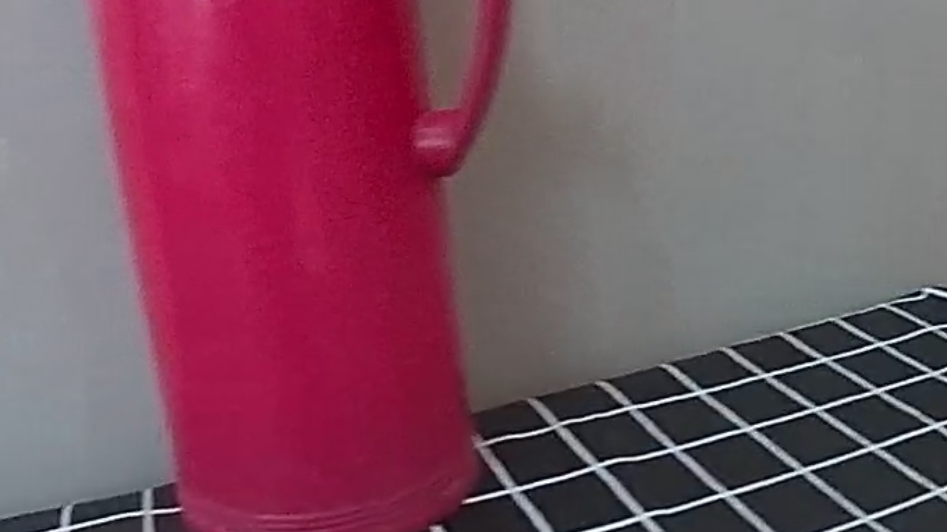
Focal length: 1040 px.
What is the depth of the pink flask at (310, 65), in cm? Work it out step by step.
Physical size: about 15.5 cm
Opposite edges: (103, 94), (509, 39)
Size in pixels = sqrt((509 - 103)^2 + (94 - 39)^2) = 410 px
Depth = focal length * physical size / size in pixels = 1040 * 15.5 / 410 = 39.3 cm
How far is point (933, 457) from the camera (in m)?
0.40
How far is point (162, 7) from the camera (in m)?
0.35
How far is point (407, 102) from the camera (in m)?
0.38
